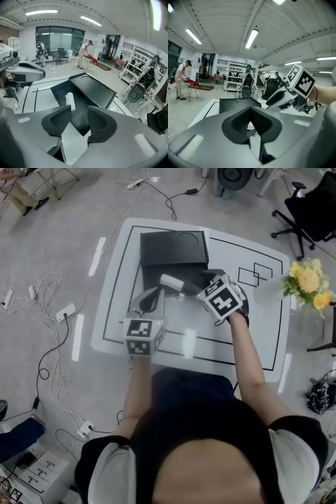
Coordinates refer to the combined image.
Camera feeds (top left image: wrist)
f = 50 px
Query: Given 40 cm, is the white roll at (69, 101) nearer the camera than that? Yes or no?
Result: yes
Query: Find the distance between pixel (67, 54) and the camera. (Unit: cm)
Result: Approximately 278 cm.
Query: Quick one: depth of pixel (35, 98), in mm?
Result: 195 mm.
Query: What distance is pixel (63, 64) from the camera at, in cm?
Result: It's 291 cm away.
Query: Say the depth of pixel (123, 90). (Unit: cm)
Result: The camera is 178 cm from pixel (123, 90).
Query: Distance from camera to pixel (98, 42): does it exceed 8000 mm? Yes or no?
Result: no
